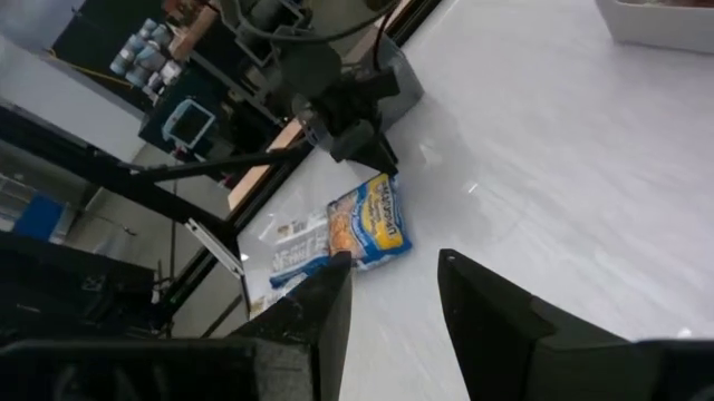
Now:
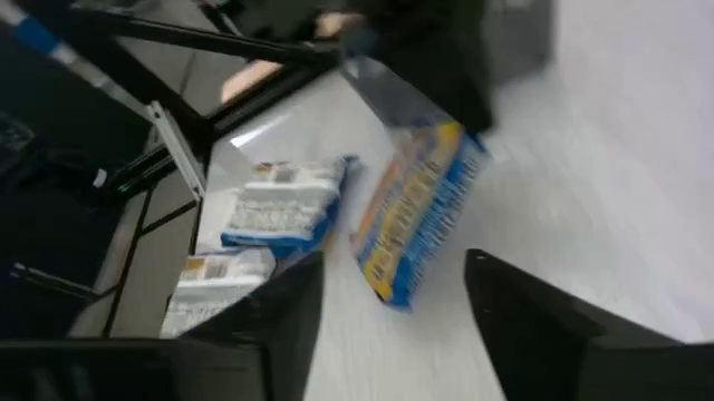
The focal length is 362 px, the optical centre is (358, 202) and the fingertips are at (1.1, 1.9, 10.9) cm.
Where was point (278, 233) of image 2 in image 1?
[307, 260]
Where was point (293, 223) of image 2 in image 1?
[315, 250]
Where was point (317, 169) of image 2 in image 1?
[318, 214]
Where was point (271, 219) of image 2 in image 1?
[300, 255]
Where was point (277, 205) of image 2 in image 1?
[300, 245]
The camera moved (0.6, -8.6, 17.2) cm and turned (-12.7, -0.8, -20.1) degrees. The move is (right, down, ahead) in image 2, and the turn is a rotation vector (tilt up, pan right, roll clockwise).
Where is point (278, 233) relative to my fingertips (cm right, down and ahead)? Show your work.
Same point in image 1: (307, 260)
Lens distortion: small
With the camera's turn undone = (307, 260) rotated by (12.7, 0.8, 20.1) degrees = (310, 161)
Shift in y = 161 − 233 = -72 px
Pixels from centre = 161 − 202 = -41 px
Depth = (focal length × move down − pixels from centre × move ahead) ÷ shift = (362 × (-8.6) − (-41) × 17.2) ÷ (-72) = (-3113.2 − (-705.2)) ÷ (-72) = -2408 ÷ (-72) = 33.4 cm
Right of the camera = (x − centre x) × depth ÷ focal length = (278 − 358) × 33.4 ÷ 362 = -7.4 cm
Down from the camera = (y − centre y) × depth ÷ focal length = (233 − 202) × 33.4 ÷ 362 = 2.9 cm
From the fingertips = (right, down, depth) − fingertips = (-7.4, 2.9, 33.4) − (1.1, 1.9, 10.9) = (-8.5, 1.0, 22.5) cm
If I closed now, would that point be between the fingertips? no
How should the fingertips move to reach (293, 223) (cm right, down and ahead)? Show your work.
Same point in image 1: (315, 250)
Lens distortion: small
With the camera's turn undone = (315, 250) rotated by (12.7, 0.8, 20.1) degrees = (320, 154)
Shift in y = 154 − 223 = -69 px
Pixels from centre = 154 − 202 = -48 px
Depth = (focal length × move down − pixels from centre × move ahead) ÷ shift = (362 × (-8.6) − (-48) × 17.2) ÷ (-69) = (-3113.2 − (-825.6)) ÷ (-69) = -2287.6 ÷ (-69) = 33.2 cm
Right of the camera = (x − centre x) × depth ÷ focal length = (293 − 358) × 33.2 ÷ 362 = -6.0 cm
Down from the camera = (y − centre y) × depth ÷ focal length = (223 − 202) × 33.2 ÷ 362 = 1.9 cm
From the fingertips = (right, down, depth) − fingertips = (-6.0, 1.9, 33.2) − (1.1, 1.9, 10.9) = (-7.1, 0.0, 22.3) cm
If I closed now, would that point be between the fingertips? no
